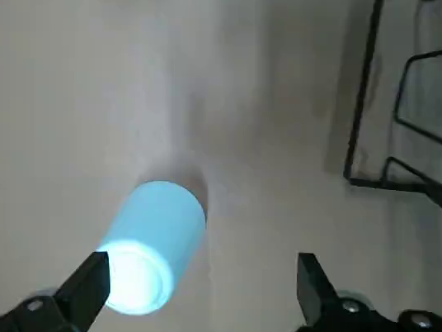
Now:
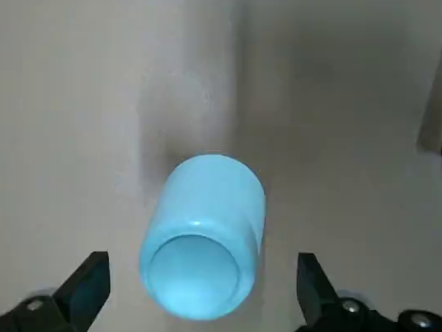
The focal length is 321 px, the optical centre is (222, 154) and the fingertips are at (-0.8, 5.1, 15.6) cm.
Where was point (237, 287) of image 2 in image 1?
[160, 293]
